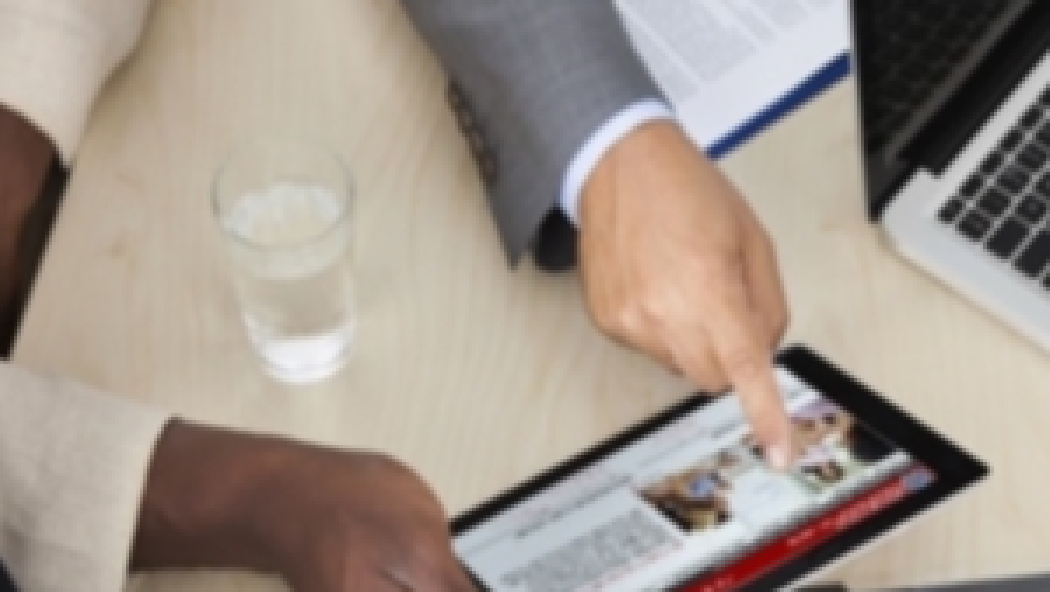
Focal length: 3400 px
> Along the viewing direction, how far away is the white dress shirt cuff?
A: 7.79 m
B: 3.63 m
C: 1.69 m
C
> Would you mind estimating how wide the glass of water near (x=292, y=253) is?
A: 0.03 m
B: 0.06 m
B
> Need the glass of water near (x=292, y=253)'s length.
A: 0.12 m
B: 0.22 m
A
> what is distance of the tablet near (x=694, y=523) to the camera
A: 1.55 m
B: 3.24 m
A
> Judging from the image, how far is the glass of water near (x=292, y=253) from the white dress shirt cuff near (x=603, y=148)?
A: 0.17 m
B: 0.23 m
A
